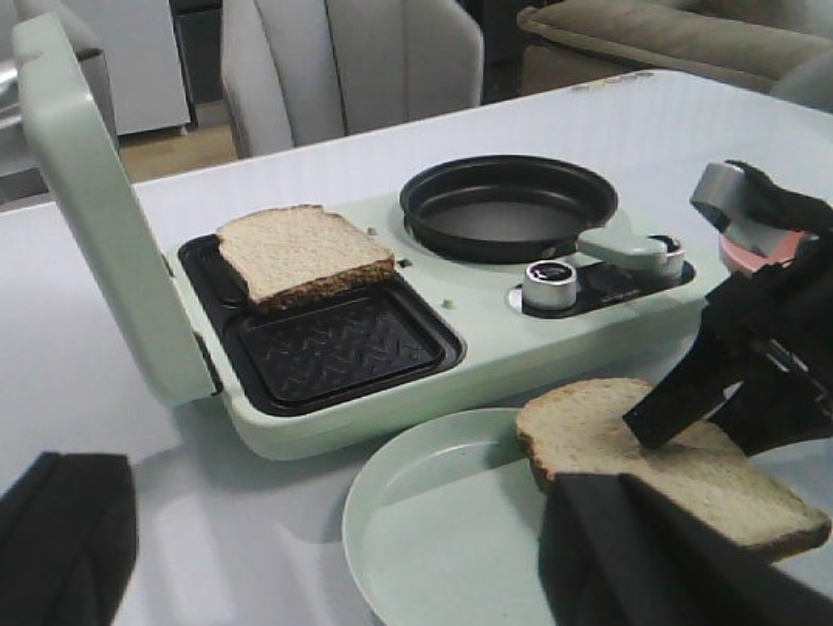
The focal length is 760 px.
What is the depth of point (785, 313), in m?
0.35
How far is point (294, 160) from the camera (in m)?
0.90
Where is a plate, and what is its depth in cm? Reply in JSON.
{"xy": [446, 504], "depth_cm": 42.6}
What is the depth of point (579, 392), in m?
0.44
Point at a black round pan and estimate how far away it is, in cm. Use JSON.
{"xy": [490, 208], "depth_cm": 63.1}
